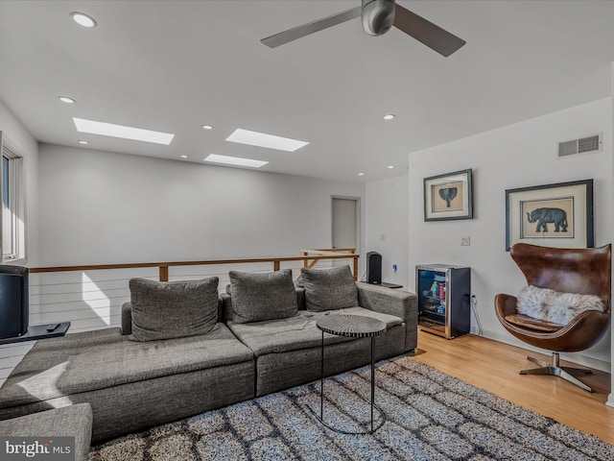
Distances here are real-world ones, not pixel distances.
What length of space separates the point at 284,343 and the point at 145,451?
102cm

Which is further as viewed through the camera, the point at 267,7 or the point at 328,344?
the point at 328,344

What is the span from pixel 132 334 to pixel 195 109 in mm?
2046

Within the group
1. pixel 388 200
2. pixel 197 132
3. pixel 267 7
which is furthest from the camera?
pixel 388 200

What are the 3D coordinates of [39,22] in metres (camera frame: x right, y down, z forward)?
(-1.49, -1.16, 1.74)

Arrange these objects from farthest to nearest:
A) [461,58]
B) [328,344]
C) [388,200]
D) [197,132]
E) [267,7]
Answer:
[388,200] → [197,132] → [328,344] → [461,58] → [267,7]

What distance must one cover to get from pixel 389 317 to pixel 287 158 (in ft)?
9.61

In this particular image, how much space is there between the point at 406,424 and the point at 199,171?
4.67 metres

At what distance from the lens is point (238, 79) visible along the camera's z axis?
7.82ft

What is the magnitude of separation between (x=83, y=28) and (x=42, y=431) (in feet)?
6.69

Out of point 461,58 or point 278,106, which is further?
point 278,106

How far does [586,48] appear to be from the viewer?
1.97m

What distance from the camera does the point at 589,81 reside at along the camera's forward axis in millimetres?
2395

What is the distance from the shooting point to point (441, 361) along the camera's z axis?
2.90 m

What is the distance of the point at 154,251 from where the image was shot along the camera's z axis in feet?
16.0

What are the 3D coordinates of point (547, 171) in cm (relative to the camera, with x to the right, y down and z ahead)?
(236, -58, 305)

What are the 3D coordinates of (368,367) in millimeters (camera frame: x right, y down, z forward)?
(545, 1204, 2736)

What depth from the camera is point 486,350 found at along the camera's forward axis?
3.19 meters

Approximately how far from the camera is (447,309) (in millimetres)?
3551

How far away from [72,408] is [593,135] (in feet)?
13.8

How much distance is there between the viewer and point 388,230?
6.47 metres

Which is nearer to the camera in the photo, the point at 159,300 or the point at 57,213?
the point at 159,300

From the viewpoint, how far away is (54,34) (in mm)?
1829
